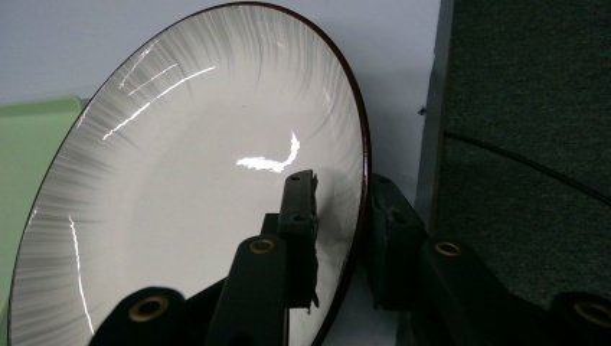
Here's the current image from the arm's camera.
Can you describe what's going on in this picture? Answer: A dark two-fingered gripper is closing around the rim of a glossy white plate with a dark brown edge. The plate is on a pale surface, with something light green at the left. On the right is a dark, textured area with a thin black line running across it.
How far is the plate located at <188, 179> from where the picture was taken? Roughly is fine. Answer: 0.16 metres
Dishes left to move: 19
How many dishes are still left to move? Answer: 19 dishes
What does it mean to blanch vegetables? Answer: Boil briefly, then cool in ice water
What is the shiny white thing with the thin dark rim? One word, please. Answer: Plate
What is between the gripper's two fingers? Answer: The rim of the plate
